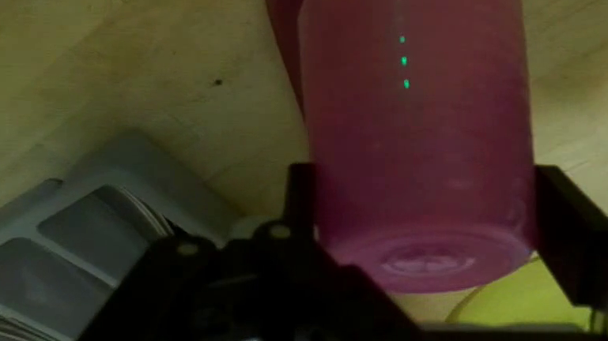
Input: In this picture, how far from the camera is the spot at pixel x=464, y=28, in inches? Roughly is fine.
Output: about 6 in
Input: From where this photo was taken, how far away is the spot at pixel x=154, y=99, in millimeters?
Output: about 260 mm
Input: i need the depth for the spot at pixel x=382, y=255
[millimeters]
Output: about 142 mm
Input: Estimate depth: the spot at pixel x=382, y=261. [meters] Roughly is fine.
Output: about 0.15 m
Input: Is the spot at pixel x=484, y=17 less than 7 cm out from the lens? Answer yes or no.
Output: no
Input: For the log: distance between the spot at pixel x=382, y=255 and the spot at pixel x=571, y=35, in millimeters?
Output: about 156 mm
